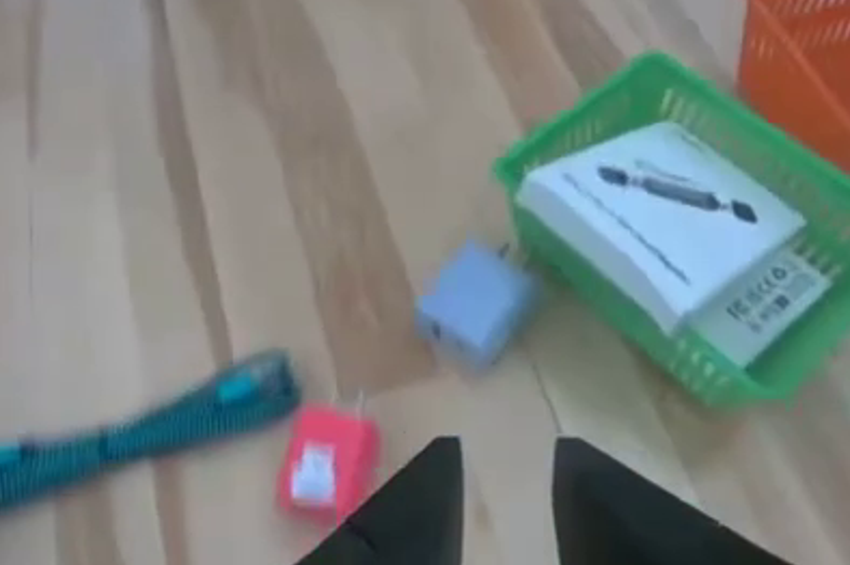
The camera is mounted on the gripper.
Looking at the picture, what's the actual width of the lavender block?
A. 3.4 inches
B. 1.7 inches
B
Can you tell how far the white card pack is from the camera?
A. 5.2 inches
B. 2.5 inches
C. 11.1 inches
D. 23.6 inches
C
